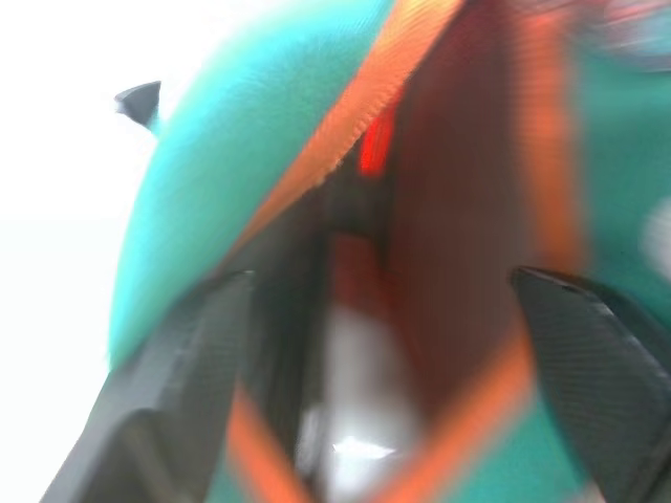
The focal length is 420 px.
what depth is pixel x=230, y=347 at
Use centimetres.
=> 8.4
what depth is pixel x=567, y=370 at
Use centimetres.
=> 7.9
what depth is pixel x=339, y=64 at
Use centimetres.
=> 8.1
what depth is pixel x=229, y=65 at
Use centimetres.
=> 7.3
